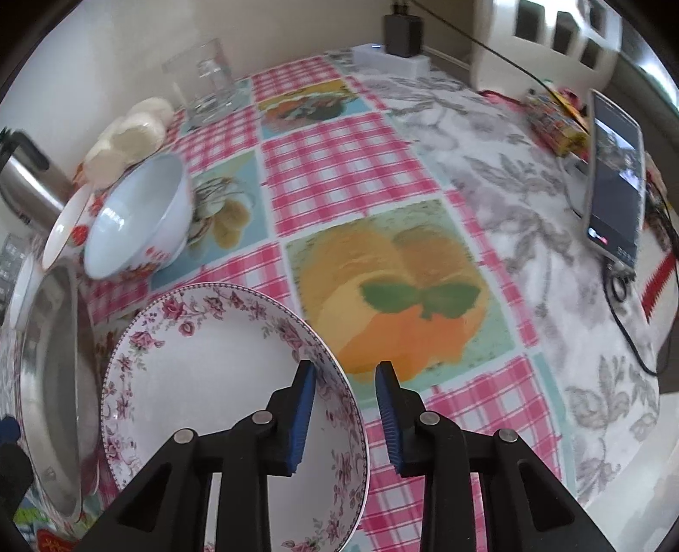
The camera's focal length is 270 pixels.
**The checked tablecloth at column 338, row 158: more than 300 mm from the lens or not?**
No.

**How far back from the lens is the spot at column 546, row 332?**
127 mm.

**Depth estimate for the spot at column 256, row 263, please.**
171 mm.

